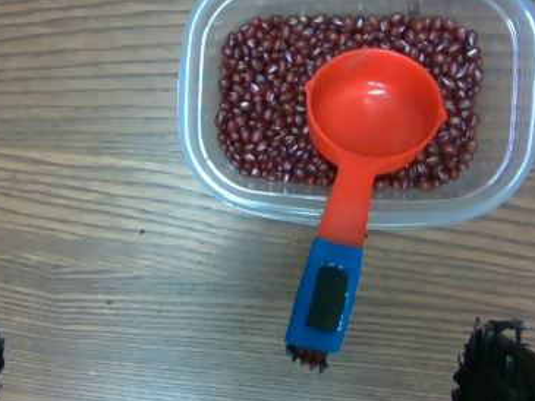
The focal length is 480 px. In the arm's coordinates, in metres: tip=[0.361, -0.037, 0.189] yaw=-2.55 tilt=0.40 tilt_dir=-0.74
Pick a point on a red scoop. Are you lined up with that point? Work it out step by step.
Red scoop: at (371, 114)
Spot straight below the gripper: (268, 222)
Offset right in the image ≈ 0.055 m
Offset up in the image ≈ 0.062 m
Image right, in the arm's axes = (cos(yaw), sin(yaw)) = (cos(-2.55), sin(-2.55)) = (-0.830, -0.558)
Image up, in the arm's axes = (-sin(yaw), cos(yaw)) = (0.558, -0.830)
Move = offset right · image right + offset up · image up = 0.055 · (-0.830, -0.558) + 0.062 · (0.558, -0.830) = (-0.011, -0.082) m
Goal = tip + move = (0.361, -0.037) + (-0.011, -0.082) = (0.350, -0.119) m
Length of the move = √((-0.011)² + (-0.082)²) = 0.083 m
Lined up (within 0.02 m)? 0.083 ≥ 0.02, so no
